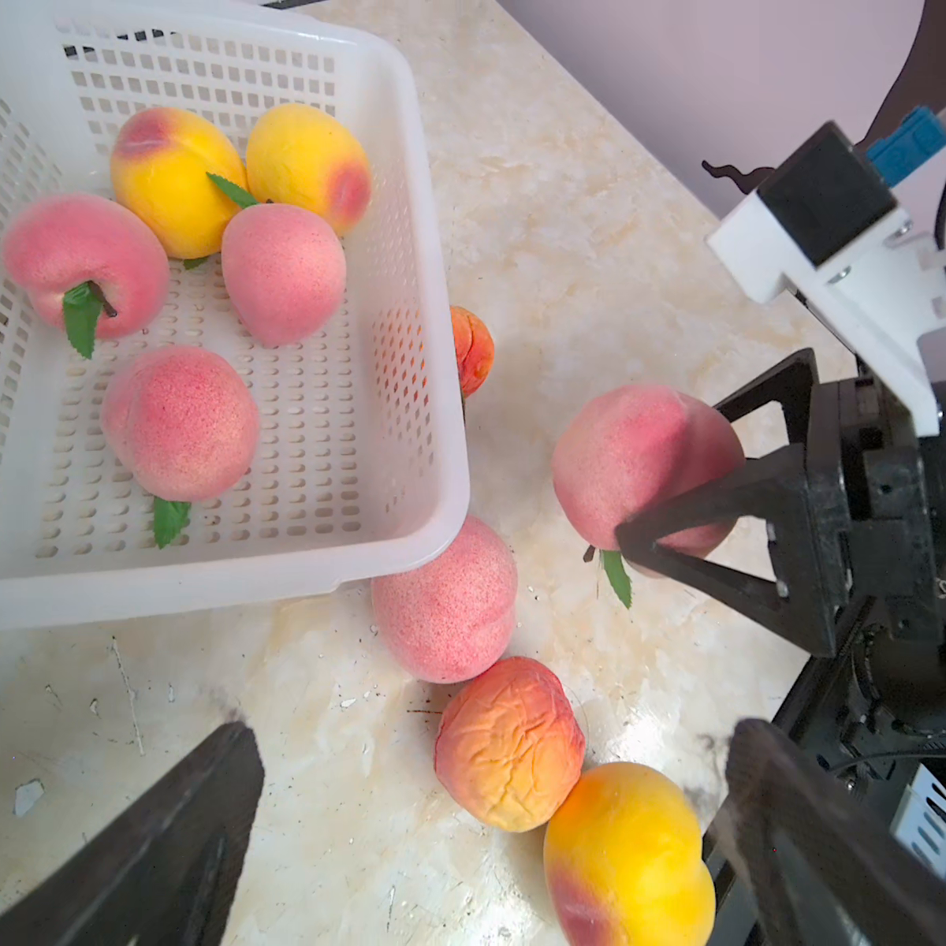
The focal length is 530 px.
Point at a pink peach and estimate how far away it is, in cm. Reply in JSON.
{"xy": [633, 450], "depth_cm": 21.8}
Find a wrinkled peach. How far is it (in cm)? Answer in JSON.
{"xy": [508, 741], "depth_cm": 24.6}
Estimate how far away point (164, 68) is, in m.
0.35
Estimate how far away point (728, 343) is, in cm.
48.6
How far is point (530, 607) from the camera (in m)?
0.34
